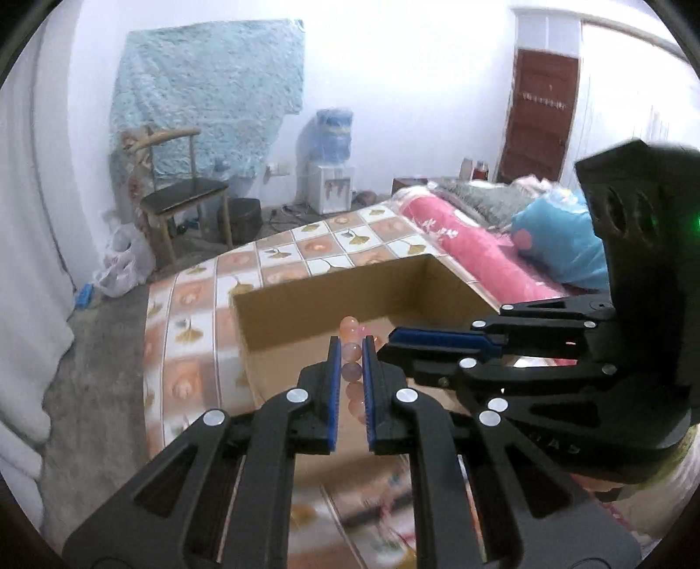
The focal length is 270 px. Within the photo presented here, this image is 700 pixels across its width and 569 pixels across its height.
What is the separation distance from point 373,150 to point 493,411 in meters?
2.204

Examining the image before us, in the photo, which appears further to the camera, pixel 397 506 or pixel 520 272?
pixel 520 272

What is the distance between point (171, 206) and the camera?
94.5 cm

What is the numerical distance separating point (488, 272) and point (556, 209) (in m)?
0.239

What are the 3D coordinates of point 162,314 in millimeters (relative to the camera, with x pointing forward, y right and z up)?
(408, -356, -68)

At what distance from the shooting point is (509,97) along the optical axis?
2.146m

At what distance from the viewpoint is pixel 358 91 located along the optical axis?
1.648 metres

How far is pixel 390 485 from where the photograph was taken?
232 mm

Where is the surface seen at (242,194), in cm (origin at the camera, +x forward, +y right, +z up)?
(172.8, -77.8, 59.3)

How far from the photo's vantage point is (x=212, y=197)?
1118mm

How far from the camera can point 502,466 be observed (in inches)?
1.79

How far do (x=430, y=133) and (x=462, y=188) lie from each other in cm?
167.4

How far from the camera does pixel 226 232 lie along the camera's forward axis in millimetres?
1325

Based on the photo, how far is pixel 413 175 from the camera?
2.281m

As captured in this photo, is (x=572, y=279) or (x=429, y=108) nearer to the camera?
(x=572, y=279)

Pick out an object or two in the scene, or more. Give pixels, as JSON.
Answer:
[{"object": "bead strand", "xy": [352, 363]}]

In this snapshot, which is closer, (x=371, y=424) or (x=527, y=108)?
(x=371, y=424)

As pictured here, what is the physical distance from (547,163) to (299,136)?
2.457m
